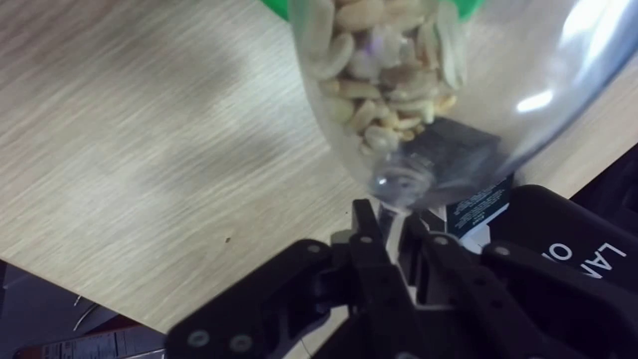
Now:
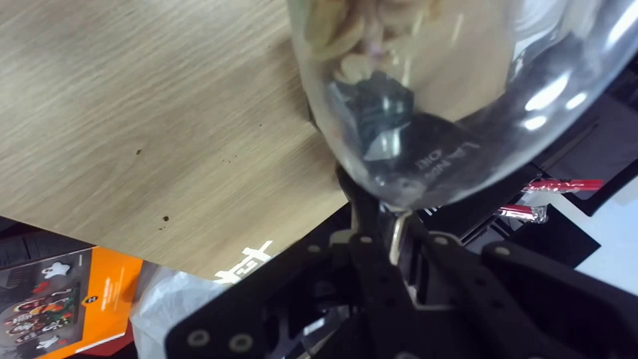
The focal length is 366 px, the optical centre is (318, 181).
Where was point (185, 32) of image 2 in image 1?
[277, 121]
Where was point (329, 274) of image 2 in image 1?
on the gripper
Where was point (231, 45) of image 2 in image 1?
[318, 132]
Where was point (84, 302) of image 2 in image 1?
out of view
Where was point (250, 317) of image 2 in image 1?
on the gripper
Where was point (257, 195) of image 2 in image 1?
hidden
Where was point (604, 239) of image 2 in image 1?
out of view
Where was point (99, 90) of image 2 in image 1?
[198, 178]
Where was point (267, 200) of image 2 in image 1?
hidden
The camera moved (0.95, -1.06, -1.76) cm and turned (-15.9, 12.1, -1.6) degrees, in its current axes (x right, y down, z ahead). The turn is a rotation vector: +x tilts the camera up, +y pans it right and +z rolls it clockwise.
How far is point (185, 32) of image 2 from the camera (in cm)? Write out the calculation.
Match in image 1: (277, 121)
Lens distortion: small
Corrected for the turn = (277, 121) rotated by (15.9, -12.1, 1.6) degrees = (191, 0)
Disparity in y = 0 - 32 = -32 px
Pixels from centre = 0 - 181 = -181 px
Depth = (focal length · move down - pixels from centre · move ahead) / disparity = (366 · (-1.06) - (-181) · (-1.76)) / (-32) = (-387.96 - 318.56) / (-32) = -706.52 / (-32) = 22.1 cm
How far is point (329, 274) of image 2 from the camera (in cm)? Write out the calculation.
Match in image 1: it moves with the camera, so can't triangulate
Estimated depth ≈ 11.9 cm
